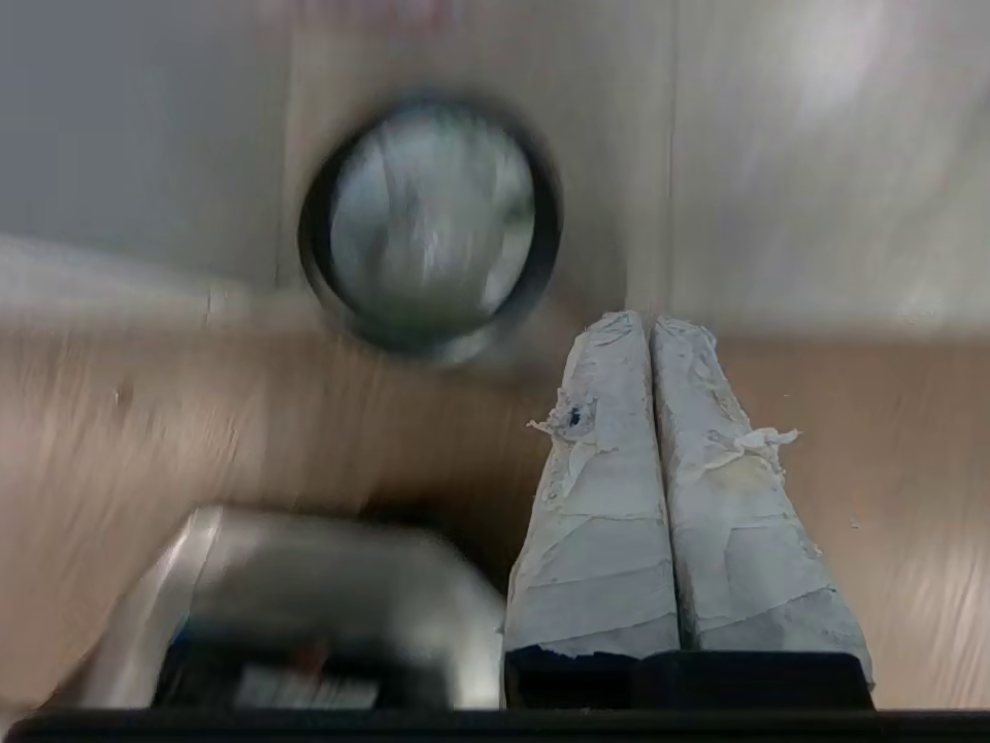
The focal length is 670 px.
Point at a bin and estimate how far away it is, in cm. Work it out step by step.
Position in the image: (543, 241)
Edge pixels: (314, 171), (552, 273)
Size in pixels = √((552 - 314)² + (273 - 171)²) = 259 px
Physical size ≈ 20.8 cm
Depth = focal length · physical size / size in pixels = 670 · 20.8 / 259 = 53.8 cm
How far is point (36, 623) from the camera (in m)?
0.92
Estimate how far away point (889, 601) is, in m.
0.77
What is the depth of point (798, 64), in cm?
80.8
